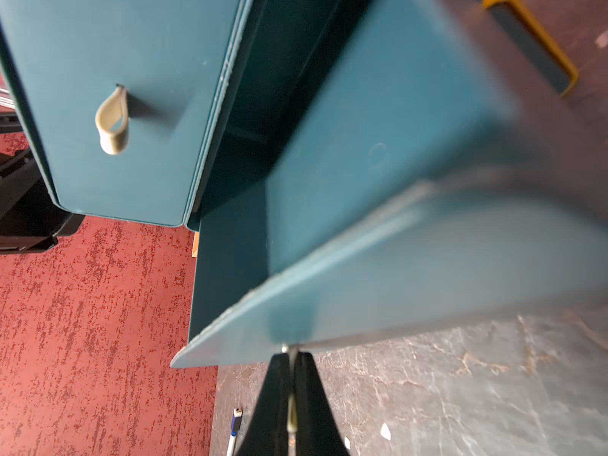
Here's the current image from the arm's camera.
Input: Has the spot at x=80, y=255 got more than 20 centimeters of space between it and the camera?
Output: Yes
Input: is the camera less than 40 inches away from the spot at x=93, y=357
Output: Yes
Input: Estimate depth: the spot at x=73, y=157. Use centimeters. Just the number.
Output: 12.1
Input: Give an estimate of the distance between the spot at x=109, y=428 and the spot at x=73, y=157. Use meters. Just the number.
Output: 0.654
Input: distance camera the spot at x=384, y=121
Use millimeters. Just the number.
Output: 94
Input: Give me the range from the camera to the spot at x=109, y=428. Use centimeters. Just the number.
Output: 52.2
